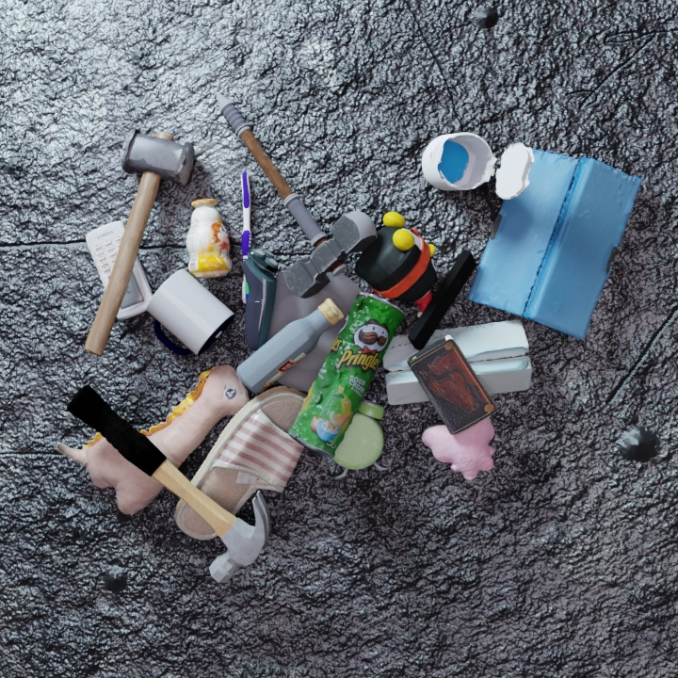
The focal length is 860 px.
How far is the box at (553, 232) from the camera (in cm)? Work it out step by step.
Edge pixels: (585, 157), (527, 318)
Real span across the view ≈ 23.0 cm
Span in the image = √((585 - 527)² + (318 - 157)²) = 171 px
Depth = focal length × real span / span in the image = 860 × 23.0 / 171 = 115.7 cm
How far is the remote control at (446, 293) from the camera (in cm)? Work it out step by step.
Edge pixels: (472, 255), (412, 345)
Real span across the view ≈ 14.7 cm
Span in the image = √((472 - 412)² + (345 - 255)²) = 108 px
Depth = focal length × real span / span in the image = 860 × 14.7 / 108 = 117.1 cm
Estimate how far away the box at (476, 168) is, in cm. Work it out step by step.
Edge pixels: (422, 155), (530, 172)
Real span across the view ≈ 14.3 cm
Span in the image = √((530 - 422)² + (172 - 155)²) = 109 px
Depth = focal length × real span / span in the image = 860 × 14.3 / 109 = 112.8 cm
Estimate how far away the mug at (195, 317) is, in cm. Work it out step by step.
Edge pixels: (156, 289), (213, 341)
Real span across the view ≈ 10.9 cm
Span in the image = √((213 - 156)² + (341 - 289)²) = 77 px
Depth = focal length × real span / span in the image = 860 × 10.9 / 77 = 121.7 cm
